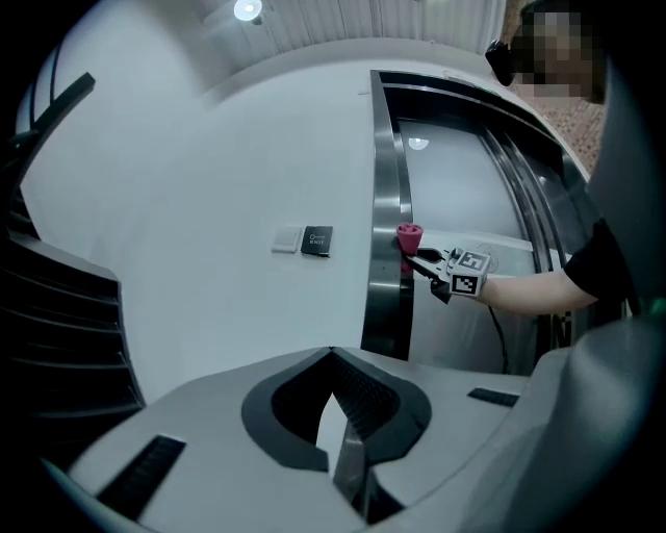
The depth of the point at (259, 238) is 503 millimetres.
In camera coordinates, the point at (365, 177) has a depth of 509 millimetres.
Seen from the camera, the point at (373, 185) lies further off than the point at (366, 283) by about 91 millimetres.
The camera sees the point at (440, 318) at a depth of 492 millimetres.
The distance from the camera to the point at (321, 202) is 505 millimetres.
